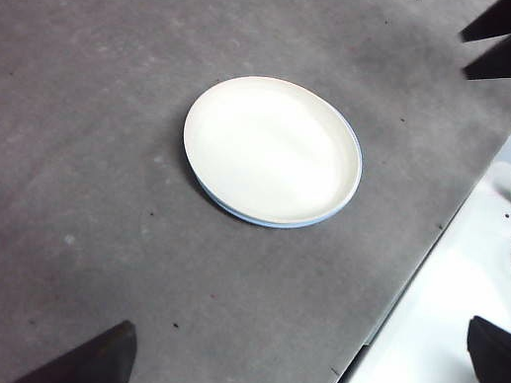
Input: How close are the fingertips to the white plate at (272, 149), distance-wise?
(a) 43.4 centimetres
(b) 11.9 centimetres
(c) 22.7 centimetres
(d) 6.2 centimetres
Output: (a) 43.4 centimetres
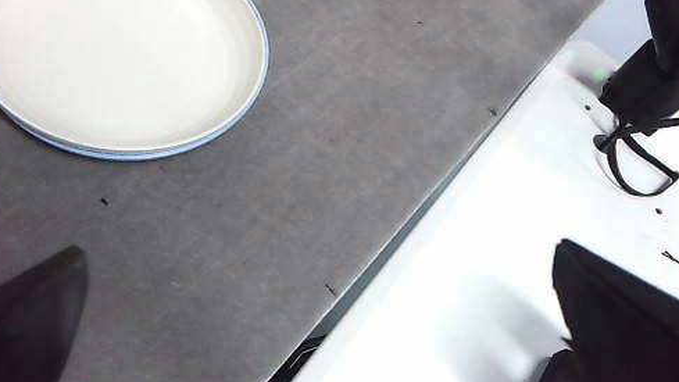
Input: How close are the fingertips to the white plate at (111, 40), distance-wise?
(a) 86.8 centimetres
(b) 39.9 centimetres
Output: (b) 39.9 centimetres
